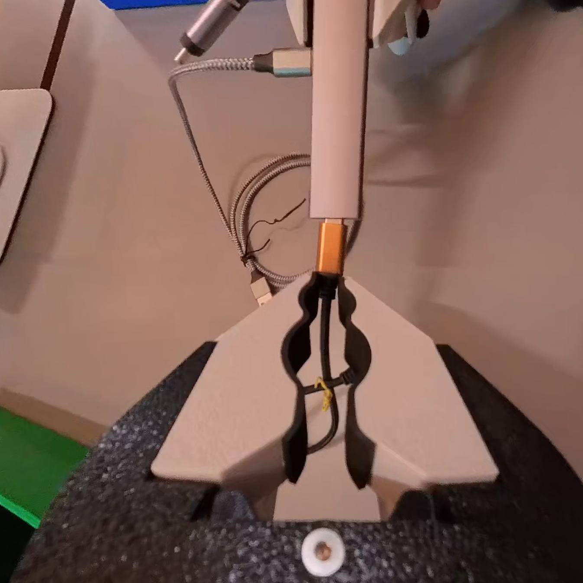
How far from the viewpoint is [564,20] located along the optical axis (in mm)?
227

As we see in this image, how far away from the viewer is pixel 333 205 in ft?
0.46

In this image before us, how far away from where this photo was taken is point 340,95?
136mm

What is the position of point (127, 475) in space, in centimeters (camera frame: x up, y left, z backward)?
(-3.4, 2.9, -6.5)

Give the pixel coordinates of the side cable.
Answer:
[188,124]

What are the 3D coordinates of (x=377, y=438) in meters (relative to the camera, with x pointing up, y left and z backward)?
(-0.030, -0.018, -0.067)

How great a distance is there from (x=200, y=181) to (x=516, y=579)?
33.6cm

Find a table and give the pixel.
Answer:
(518, 211)

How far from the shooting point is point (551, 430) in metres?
0.18

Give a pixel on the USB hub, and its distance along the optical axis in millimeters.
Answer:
[338,76], 135 millimeters

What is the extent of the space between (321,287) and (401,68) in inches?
8.78

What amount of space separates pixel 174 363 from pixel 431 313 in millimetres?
207

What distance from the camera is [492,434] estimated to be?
6.6 centimetres

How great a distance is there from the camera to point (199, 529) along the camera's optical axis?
0.172 feet

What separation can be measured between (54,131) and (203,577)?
20.10 inches

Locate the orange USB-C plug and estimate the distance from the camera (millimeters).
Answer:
(331, 246), 142 millimeters

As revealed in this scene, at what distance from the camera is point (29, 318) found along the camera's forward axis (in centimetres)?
38.4

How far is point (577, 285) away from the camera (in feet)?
0.62
